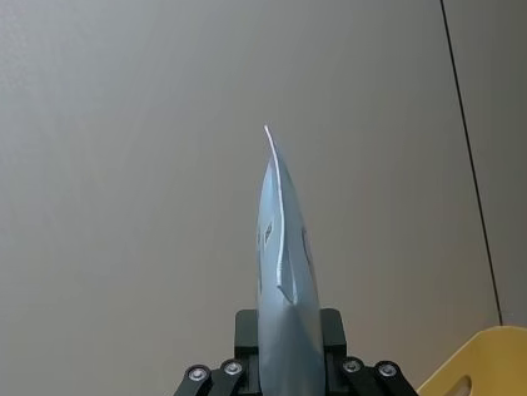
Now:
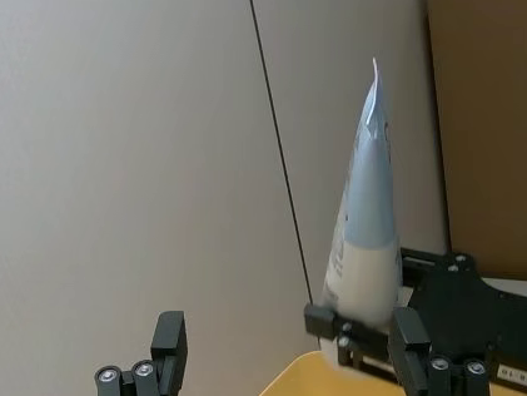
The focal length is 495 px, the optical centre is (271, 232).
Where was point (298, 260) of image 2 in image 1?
[481, 234]
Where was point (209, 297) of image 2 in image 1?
[399, 269]
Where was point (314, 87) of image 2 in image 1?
[498, 57]
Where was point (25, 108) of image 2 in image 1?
[253, 102]
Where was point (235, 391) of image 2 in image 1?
[421, 359]
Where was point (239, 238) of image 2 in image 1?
[426, 213]
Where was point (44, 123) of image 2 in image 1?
[267, 114]
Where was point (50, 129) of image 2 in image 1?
[271, 119]
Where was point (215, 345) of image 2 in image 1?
[404, 314]
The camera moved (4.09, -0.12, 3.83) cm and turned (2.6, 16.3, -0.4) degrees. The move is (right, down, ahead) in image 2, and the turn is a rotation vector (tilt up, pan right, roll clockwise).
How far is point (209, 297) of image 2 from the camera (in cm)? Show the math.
In image 1: (399, 269)
Lens distortion: small
With the camera's turn undone = (399, 269) rotated by (-2.6, -16.3, 0.4) degrees = (255, 291)
Disparity in x = 255 − 209 = 46 px
Pixels from centre = 255 − 271 = -16 px
Depth = (focal length × move right − pixels from centre × move ahead) ÷ disparity = (495 × 4.09 − (-16) × 3.83) ÷ 46 = (2024.55 − (-61.28)) ÷ 46 = 2085.83 ÷ 46 = 45.3 cm
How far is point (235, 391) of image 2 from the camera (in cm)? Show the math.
In image 1: (421, 359)
Lens distortion: small
With the camera's turn undone = (421, 359) rotated by (-2.6, -16.3, 0.4) degrees = (276, 378)
Disparity in x = 276 − 235 = 41 px
Pixels from centre = 276 − 271 = 5 px
Depth = (focal length × move right − pixels from centre × move ahead) ÷ disparity = (495 × 4.09 − 5 × 3.83) ÷ 41 = (2024.55 − 19.15) ÷ 41 = 2005.4 ÷ 41 = 48.9 cm
